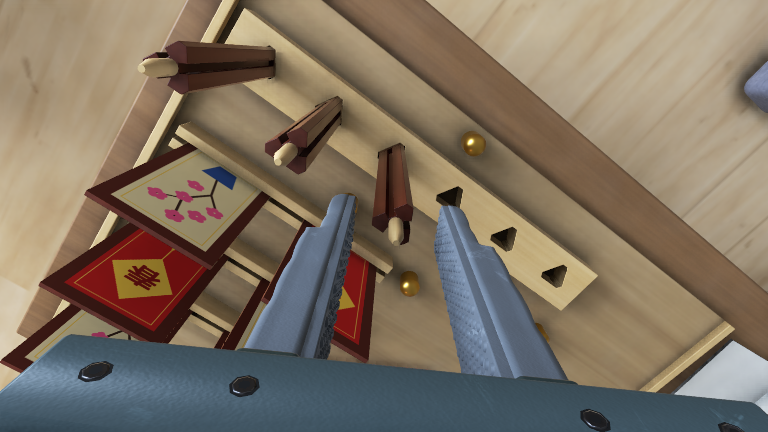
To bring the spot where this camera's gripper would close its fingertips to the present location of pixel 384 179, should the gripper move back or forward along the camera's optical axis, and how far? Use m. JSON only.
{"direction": "forward", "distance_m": 0.047}

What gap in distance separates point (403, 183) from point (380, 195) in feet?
0.05

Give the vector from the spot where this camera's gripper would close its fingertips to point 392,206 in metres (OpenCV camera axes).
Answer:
(-0.001, -0.008, 0.007)

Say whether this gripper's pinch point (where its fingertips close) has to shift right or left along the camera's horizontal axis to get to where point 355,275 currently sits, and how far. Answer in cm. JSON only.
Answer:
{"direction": "left", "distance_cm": 2.9}

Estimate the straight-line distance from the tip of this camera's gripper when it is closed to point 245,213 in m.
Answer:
0.14

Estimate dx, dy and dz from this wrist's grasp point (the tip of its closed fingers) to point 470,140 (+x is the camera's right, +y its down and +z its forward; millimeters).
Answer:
(63, -63, 124)

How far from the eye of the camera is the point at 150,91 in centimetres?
34.9

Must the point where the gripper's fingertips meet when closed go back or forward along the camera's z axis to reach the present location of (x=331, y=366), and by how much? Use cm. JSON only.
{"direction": "back", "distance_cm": 13.3}

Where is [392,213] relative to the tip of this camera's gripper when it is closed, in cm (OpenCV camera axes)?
(-0.2, -0.5, -0.2)

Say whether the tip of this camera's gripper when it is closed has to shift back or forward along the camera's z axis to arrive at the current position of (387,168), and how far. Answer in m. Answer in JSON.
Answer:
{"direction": "forward", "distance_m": 0.074}

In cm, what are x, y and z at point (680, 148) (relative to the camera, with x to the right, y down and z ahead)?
(78.4, -17.8, 111.0)

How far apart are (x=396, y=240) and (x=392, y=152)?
146 mm

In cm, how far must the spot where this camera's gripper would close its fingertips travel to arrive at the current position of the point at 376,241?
18.0

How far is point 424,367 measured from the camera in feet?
1.44

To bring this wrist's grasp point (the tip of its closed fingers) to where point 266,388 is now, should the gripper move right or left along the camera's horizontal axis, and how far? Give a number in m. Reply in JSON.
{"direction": "left", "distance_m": 0.025}

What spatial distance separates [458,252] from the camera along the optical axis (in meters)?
0.15

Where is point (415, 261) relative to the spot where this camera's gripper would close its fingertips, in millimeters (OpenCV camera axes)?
(24, 39, 186)

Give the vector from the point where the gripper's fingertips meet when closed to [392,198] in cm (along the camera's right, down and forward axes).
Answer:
(-0.1, -1.3, 1.9)

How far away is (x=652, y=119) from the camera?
1084 mm
